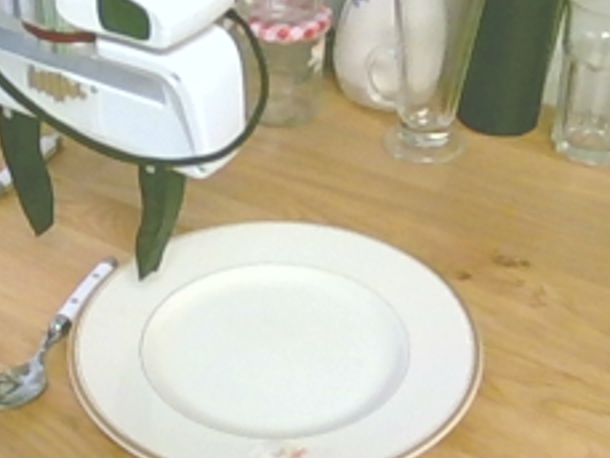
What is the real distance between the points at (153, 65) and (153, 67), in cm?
0.5
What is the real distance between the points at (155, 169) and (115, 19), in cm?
10.0
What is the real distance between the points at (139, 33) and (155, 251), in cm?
16.0
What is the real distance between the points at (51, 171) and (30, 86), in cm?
8.1
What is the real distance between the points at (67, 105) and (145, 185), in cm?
6.3
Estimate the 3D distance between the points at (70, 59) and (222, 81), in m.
0.093
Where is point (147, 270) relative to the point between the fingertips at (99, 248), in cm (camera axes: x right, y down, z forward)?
3.4, 1.5, -3.2
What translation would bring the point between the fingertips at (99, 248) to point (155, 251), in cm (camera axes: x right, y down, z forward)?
4.0, 0.4, -3.9
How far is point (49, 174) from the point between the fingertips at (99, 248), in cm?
5.7
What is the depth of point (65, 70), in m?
0.587
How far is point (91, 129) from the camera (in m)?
0.602
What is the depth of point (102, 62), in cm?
57.2
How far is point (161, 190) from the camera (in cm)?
60.9
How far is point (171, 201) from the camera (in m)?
0.629
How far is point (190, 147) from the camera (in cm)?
56.6
